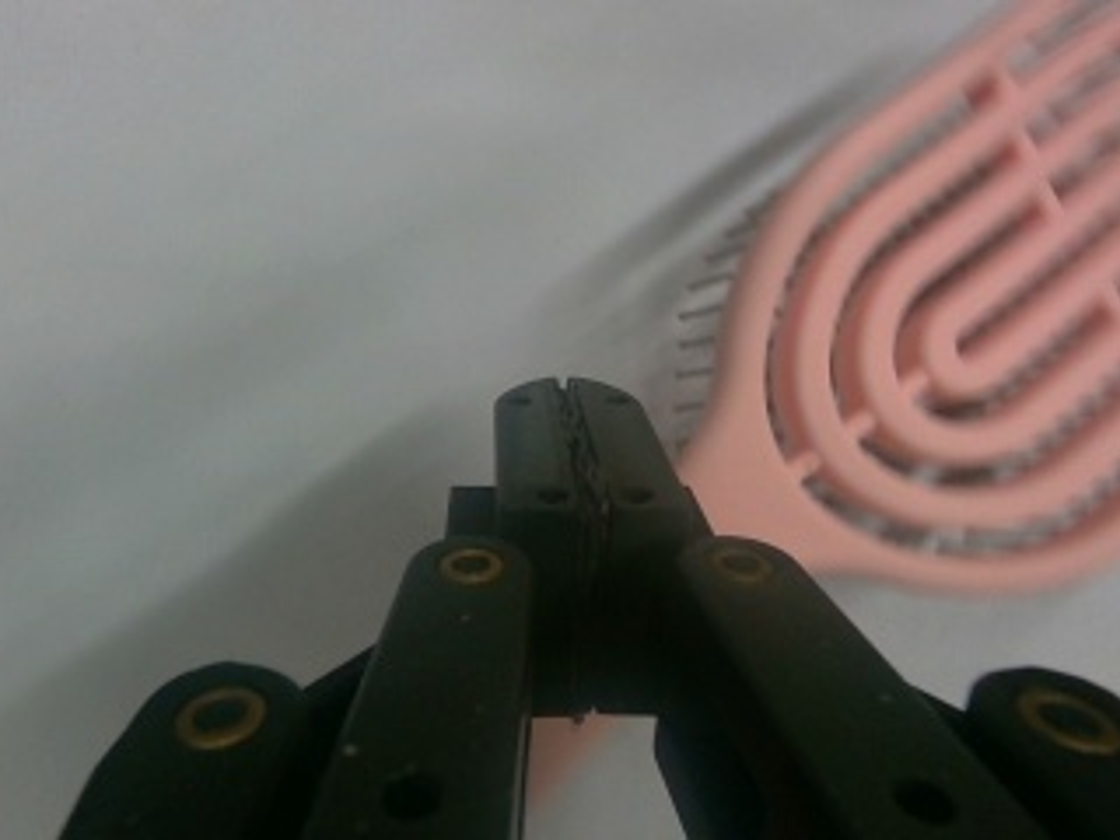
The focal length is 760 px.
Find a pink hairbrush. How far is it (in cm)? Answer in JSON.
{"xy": [967, 421], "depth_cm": 11.6}
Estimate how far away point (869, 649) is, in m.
0.062
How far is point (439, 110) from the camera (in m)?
0.152
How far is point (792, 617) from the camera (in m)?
0.066
